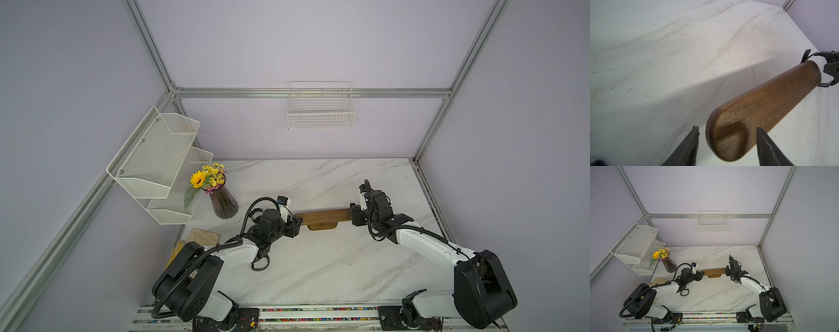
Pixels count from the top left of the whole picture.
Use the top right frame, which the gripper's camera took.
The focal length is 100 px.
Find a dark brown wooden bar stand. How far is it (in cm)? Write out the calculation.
Pixel: (766, 99)
Opposite edges: (748, 90), (778, 122)
Size in pixels = √((778 − 748)² + (122 − 90)²) = 44 px
Physical size ≈ 5.2 cm
Depth = focal length × physical size / size in pixels = 100 × 5.2 / 44 = 11.8 cm
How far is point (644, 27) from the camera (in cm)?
20.8
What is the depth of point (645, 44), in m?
0.19
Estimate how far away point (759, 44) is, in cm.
33.4
